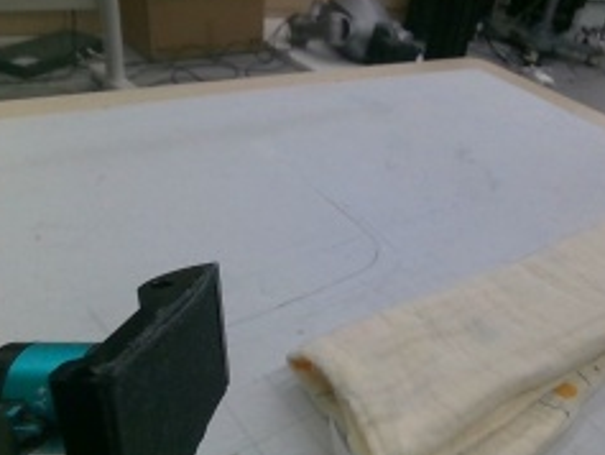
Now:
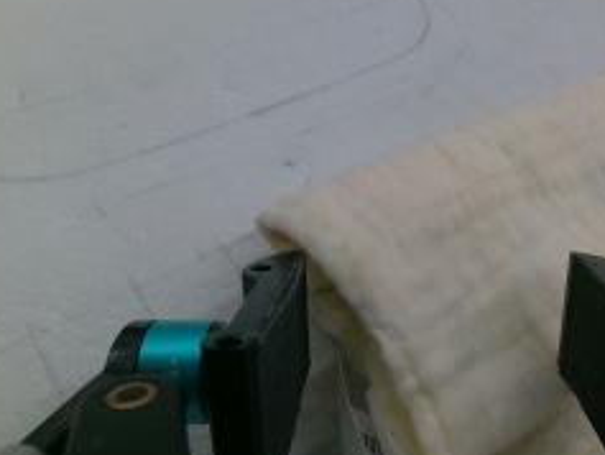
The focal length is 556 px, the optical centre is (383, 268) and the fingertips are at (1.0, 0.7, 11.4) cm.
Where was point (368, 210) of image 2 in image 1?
[344, 344]
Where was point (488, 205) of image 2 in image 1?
[408, 342]
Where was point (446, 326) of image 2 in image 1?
[385, 395]
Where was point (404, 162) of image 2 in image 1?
[363, 323]
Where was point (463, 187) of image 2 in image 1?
[394, 334]
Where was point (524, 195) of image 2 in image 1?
[429, 337]
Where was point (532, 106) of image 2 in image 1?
[435, 293]
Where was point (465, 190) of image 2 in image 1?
[396, 335]
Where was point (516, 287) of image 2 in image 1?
[426, 380]
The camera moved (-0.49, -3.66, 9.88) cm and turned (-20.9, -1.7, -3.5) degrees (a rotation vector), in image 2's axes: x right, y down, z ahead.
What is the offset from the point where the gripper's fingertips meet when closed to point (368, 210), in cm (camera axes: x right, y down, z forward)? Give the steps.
In image 1: (344, 344)
Lens distortion: small
With the camera's turn undone = (344, 344) rotated by (20.9, 1.7, 3.5) degrees = (362, 137)
Parallax in y = 137 − 210 = -73 px
Pixels from centre = 137 − 268 = -131 px
Depth = (focal length × move down − pixels from centre × move ahead) ÷ parallax = (556 × (-3.66) − (-131) × 9.88) ÷ (-73) = (-2034.96 − (-1294.28)) ÷ (-73) = -740.68 ÷ (-73) = 10.1 cm
Right of the camera = (x − centre x) × depth ÷ focal length = (368 − 383) × 10.1 ÷ 556 = -0.3 cm
Down from the camera = (y − centre y) × depth ÷ focal length = (210 − 268) × 10.1 ÷ 556 = -1.1 cm
Offset = (right, down, depth) − fingertips = (-0.3, -1.1, 10.1) − (1.0, 0.7, 11.4) = (-1.3, -1.8, -1.3) cm
Would the fingertips close on that exact spot? no
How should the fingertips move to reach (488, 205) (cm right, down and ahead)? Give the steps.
In image 1: (408, 342)
Lens distortion: small
With the camera's turn undone = (408, 342) rotated by (20.9, 1.7, 3.5) degrees = (427, 138)
Parallax in y = 138 − 205 = -67 px
Pixels from centre = 138 − 268 = -130 px
Depth = (focal length × move down − pixels from centre × move ahead) ÷ parallax = (556 × (-3.66) − (-130) × 9.88) ÷ (-67) = (-2034.96 − (-1284.4)) ÷ (-67) = -750.56 ÷ (-67) = 11.2 cm
Right of the camera = (x − centre x) × depth ÷ focal length = (488 − 383) × 11.2 ÷ 556 = 2.1 cm
Down from the camera = (y − centre y) × depth ÷ focal length = (205 − 268) × 11.2 ÷ 556 = -1.3 cm
Offset = (right, down, depth) − fingertips = (2.1, -1.3, 11.2) − (1.0, 0.7, 11.4) = (1.1, -2.0, -0.2) cm
Would the fingertips close on that exact spot? no
